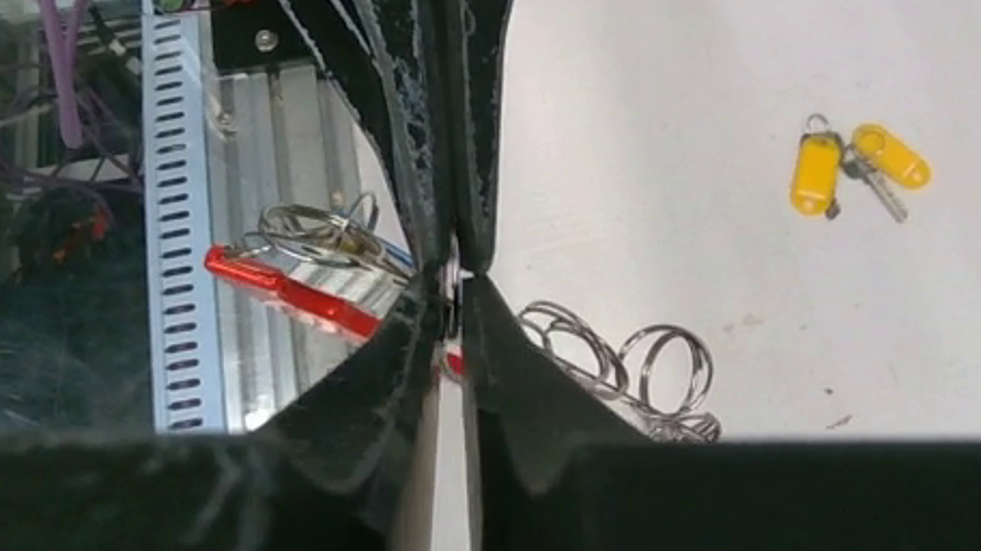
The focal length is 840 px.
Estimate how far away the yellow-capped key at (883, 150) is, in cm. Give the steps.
Real size ≈ 4.9 cm
Opposite edges: (855, 129), (926, 182)
Size in pixels = √((926 - 855)² + (182 - 129)²) = 89 px
Depth = focal length · real size / size in pixels = 840 · 4.9 / 89 = 46.2 cm
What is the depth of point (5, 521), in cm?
3.2
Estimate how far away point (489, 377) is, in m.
0.10
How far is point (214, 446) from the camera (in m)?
0.04
